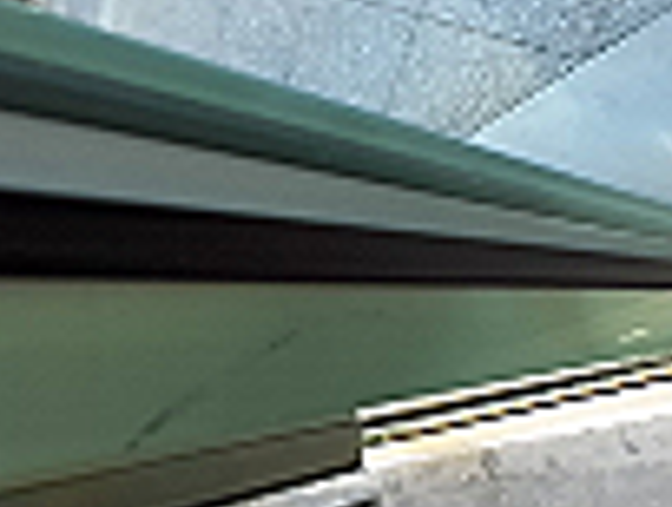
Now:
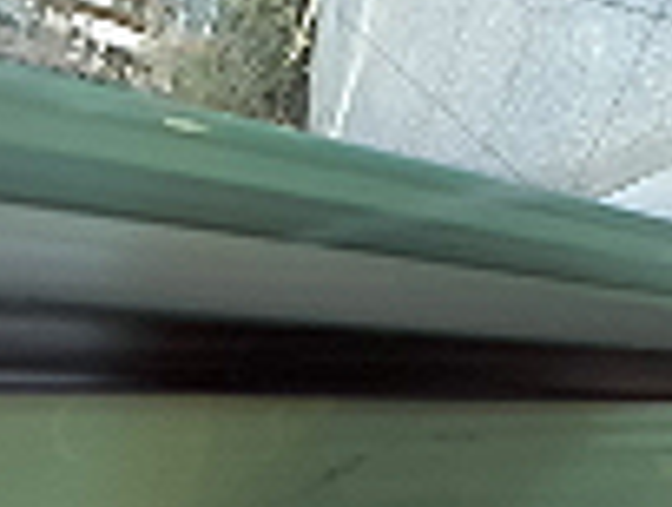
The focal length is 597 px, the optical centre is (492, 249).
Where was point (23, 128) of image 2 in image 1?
out of view
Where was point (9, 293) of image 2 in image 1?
out of view
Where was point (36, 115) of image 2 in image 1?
out of view
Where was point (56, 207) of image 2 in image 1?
out of view
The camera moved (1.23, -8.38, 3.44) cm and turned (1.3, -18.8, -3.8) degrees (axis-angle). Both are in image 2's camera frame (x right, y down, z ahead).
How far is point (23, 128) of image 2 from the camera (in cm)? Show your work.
Same point in image 1: out of view, so can't triangulate
Estimated depth ≈ 11.8 cm
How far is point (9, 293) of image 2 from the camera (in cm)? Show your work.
Same point in image 1: out of view, so can't triangulate
Estimated depth ≈ 10.5 cm
